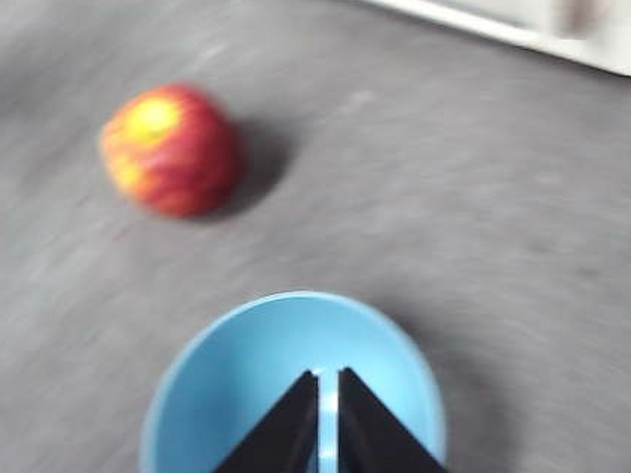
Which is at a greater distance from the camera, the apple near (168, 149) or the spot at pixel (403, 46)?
Looks like the spot at pixel (403, 46).
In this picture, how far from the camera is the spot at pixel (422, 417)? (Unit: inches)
Around 10.2 in.
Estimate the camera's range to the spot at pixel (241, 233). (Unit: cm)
The spot at pixel (241, 233) sits about 38.8 cm away.
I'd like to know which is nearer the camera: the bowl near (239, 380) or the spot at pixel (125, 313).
Looks like the bowl near (239, 380).
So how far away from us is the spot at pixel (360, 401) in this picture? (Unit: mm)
It's roughly 106 mm from the lens.
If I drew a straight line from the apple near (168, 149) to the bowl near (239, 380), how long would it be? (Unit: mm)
Around 127 mm, point to point.
